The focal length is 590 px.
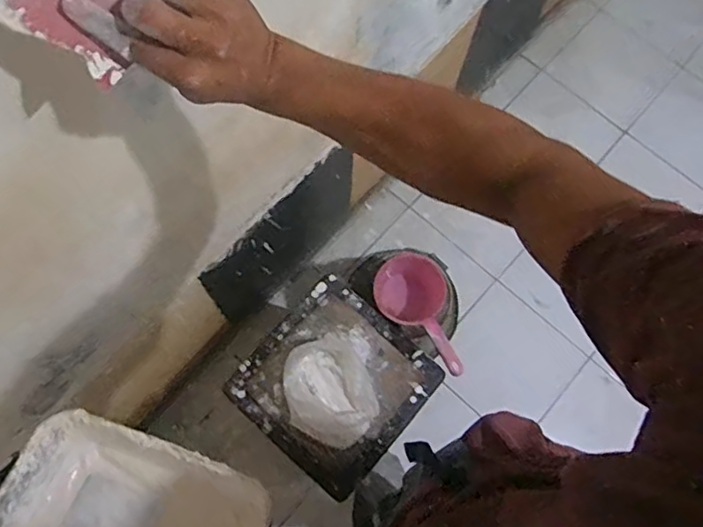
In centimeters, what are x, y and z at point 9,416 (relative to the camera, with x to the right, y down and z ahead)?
(-45.4, 20.2, 77.8)

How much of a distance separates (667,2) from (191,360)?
1674 millimetres

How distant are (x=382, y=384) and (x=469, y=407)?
456 millimetres

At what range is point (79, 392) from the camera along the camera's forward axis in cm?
88.6

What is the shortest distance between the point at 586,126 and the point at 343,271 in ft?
2.694

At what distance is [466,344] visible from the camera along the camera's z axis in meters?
1.401

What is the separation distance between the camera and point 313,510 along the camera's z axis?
4.363ft

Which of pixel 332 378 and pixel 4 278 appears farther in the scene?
pixel 332 378

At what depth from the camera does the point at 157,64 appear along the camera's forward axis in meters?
0.387

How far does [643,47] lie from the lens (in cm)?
167.5

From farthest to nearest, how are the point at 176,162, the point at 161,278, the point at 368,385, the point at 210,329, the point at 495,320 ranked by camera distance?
the point at 495,320 → the point at 210,329 → the point at 368,385 → the point at 161,278 → the point at 176,162

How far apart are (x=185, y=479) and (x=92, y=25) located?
0.308 m

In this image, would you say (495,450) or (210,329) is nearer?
(495,450)

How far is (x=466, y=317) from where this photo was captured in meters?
1.401

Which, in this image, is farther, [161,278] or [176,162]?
[161,278]

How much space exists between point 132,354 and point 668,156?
4.867 feet

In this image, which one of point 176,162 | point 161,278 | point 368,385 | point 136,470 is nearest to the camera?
point 136,470

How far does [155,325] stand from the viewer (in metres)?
1.005

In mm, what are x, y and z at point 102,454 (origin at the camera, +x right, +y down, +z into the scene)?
(-181, 138, 424)

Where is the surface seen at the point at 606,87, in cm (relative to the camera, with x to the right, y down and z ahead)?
(71.8, -49.6, 165.2)

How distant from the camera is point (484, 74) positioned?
1.593 m

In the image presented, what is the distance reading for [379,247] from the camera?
4.904 ft

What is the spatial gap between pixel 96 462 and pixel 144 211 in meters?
0.361
